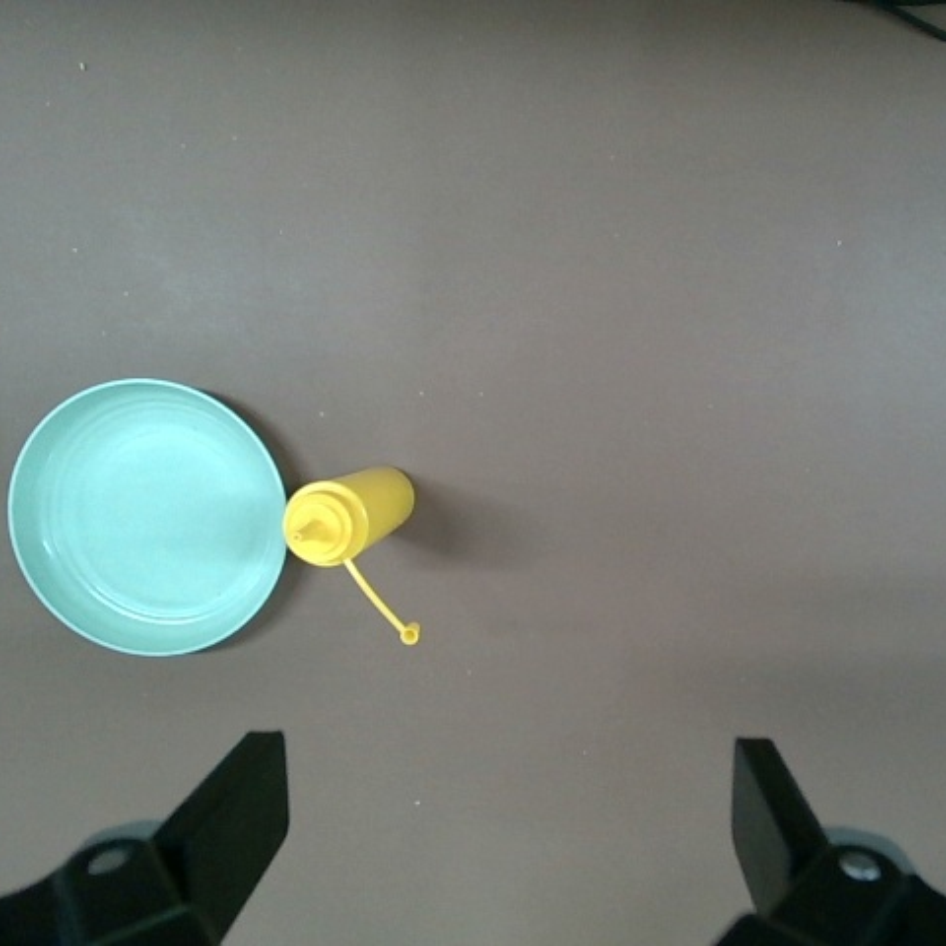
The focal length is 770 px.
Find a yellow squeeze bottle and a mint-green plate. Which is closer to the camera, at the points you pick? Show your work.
Yellow squeeze bottle: at (336, 517), depth: about 41.3 cm
Mint-green plate: at (148, 497), depth: about 55.3 cm
Comparison: 41.3 < 55.3
Closer to the camera: yellow squeeze bottle
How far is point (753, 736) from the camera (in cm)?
57.4
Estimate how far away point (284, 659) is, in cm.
57.0
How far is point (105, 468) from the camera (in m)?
0.55
